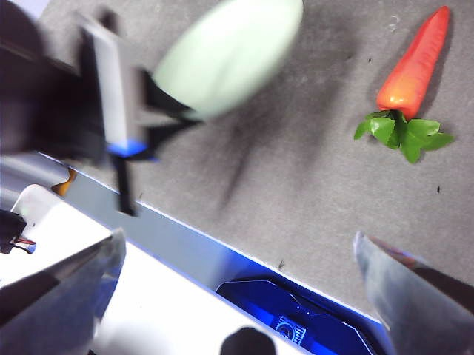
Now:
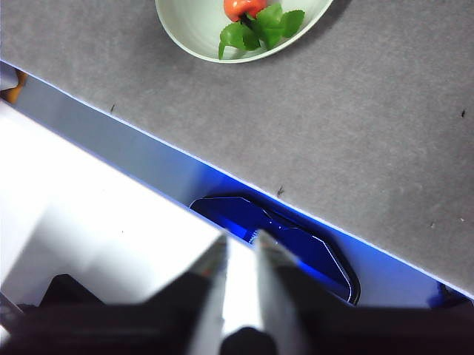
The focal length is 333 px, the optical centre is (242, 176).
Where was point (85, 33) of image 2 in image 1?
hidden
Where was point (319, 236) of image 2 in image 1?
[353, 324]
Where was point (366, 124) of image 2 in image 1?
[353, 201]
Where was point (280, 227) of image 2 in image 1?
[308, 313]
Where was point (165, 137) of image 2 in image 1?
[182, 219]
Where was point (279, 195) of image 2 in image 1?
[280, 268]
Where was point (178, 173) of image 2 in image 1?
[205, 257]
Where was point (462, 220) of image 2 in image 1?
hidden
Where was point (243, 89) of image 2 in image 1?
[247, 175]
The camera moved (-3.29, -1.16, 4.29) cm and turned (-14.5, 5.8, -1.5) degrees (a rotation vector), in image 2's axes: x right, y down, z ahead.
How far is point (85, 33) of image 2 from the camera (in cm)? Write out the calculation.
Same point in image 1: hidden, so can't triangulate
Depth ≈ 41.3 cm
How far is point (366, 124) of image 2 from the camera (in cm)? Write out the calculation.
Same point in image 1: (353, 201)
Lens distortion: small
With the camera's turn undone = (353, 201) rotated by (14.5, -5.8, 1.5) degrees = (318, 119)
Shift in x = 318 − 366 = -48 px
Pixels from centre = 318 − 242 = 76 px
Depth = (focal length × move right − pixels from centre × move ahead) / shift = (333 × (-3.29) − 76 × 4.29) / (-48) = (-1095.57 − 326.04) / (-48) = -1421.61 / (-48) = 29.6 cm
